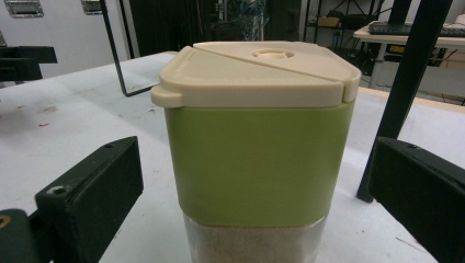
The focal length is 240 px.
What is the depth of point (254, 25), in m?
2.24
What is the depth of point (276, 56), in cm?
8.9
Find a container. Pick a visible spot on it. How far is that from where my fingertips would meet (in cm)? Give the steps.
Where the fingertips would meet: at (251, 144), depth ≈ 11.2 cm
Container: at (258, 148), depth ≈ 6.8 cm
Forward = object depth − fingertip depth = 6.8 − 11.2 = -4.4 cm
Right of the fingertips ≈ -0.1 cm
Down from the fingertips ≈ -0.2 cm
Distance = √(forward² + right² + down²) = √((-4.4)² + (-0.1)² + (-0.2)²) = 4.4 cm
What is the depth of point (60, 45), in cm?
155.3
